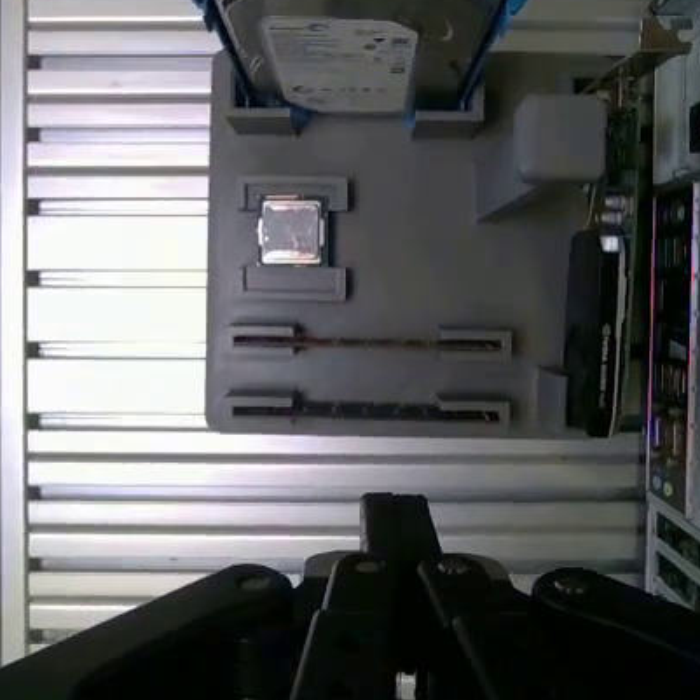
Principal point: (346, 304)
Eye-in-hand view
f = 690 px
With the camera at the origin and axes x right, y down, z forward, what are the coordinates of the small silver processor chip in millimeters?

(-26, -37, 355)

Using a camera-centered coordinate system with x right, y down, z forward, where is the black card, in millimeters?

(107, 15, 301)

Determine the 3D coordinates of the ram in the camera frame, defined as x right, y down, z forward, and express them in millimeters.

(13, 20, 364)

